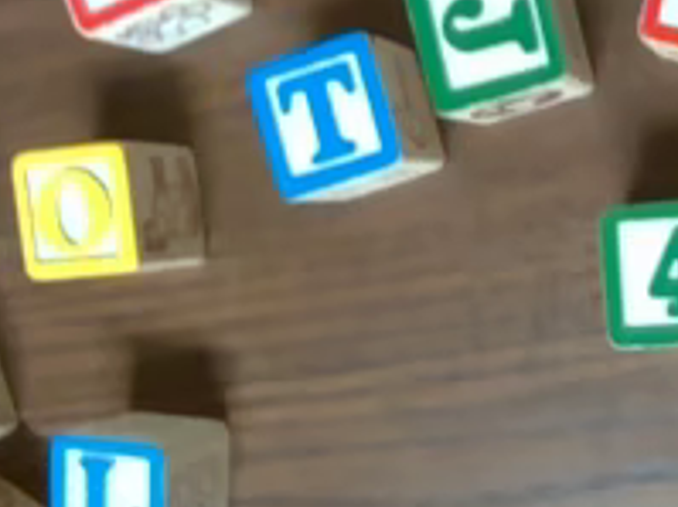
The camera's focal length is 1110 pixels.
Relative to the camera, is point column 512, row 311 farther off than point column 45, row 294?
nope

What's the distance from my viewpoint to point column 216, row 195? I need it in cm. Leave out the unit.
29.9

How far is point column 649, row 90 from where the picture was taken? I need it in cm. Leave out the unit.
25.2

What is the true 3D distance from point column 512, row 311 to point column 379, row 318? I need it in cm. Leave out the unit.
3.4

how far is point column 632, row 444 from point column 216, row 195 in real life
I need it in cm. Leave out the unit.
12.3

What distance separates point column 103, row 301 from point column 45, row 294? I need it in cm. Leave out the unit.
1.7

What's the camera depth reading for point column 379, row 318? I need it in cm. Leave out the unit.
28.3

